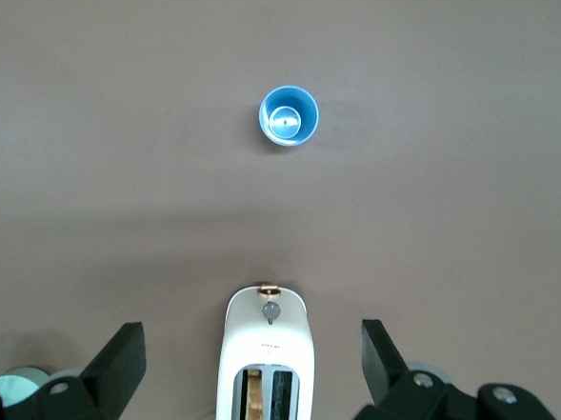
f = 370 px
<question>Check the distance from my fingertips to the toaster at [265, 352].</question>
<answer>approximately 0.389 m</answer>
